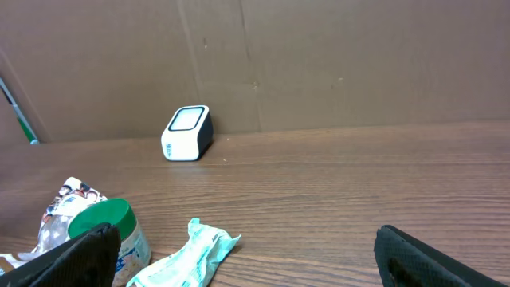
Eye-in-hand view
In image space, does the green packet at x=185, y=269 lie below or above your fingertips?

below

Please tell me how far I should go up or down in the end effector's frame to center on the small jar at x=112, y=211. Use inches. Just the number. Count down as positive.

5.0

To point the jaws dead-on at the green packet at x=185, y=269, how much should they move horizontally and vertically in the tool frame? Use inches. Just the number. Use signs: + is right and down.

-2.9, 6.6

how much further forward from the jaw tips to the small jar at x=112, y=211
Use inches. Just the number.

6.5

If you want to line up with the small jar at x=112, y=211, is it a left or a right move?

left

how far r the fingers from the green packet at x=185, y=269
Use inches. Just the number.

8.7

